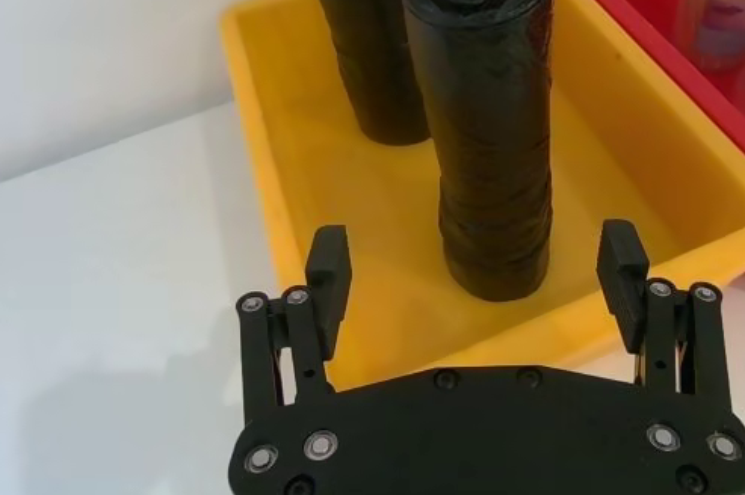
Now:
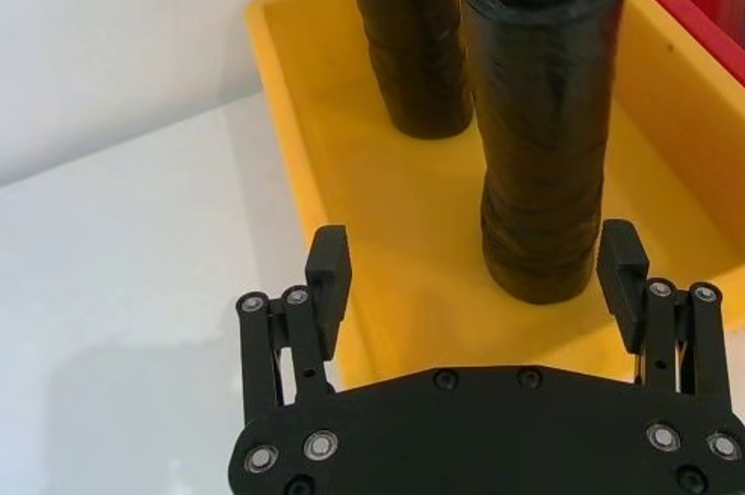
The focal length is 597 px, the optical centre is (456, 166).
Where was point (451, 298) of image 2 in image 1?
[412, 296]
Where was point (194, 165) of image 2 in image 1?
[167, 170]
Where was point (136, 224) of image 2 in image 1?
[109, 227]
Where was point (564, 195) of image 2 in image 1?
[509, 191]
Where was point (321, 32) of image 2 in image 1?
[292, 43]
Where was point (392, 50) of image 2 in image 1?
[357, 59]
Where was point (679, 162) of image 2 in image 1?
[631, 167]
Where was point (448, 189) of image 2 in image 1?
[412, 193]
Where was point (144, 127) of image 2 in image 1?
[119, 134]
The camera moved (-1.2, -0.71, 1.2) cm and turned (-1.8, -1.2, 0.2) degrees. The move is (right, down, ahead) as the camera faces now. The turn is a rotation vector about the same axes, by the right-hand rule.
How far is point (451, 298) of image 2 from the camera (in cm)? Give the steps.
In image 1: (412, 296)
Lens distortion: small
With the camera's turn undone = (412, 296) rotated by (1.8, 1.2, -0.2) degrees = (425, 276)
Parallax in x = 425 − 451 = -26 px
Pixels from centre = 425 − 456 = -31 px
Depth = (focal length × move right − pixels from centre × move ahead) / parallax = (597 × (-1.2) − (-31) × 1.2) / (-26) = (-716.4 − (-37.2)) / (-26) = -679.2 / (-26) = 26.1 cm
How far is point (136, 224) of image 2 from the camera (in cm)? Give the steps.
In image 1: (109, 227)
Lens distortion: small
With the camera's turn undone = (109, 227) rotated by (1.8, 1.2, -0.2) degrees = (127, 209)
Parallax in y = 209 − 224 = -15 px
Pixels from centre = 209 − 166 = 43 px
Depth = (focal length × move down − pixels from centre × move ahead) / parallax = (597 × (-0.71) − 43 × 1.2) / (-15) = (-423.87 − 51.6) / (-15) = -475.47 / (-15) = 31.7 cm
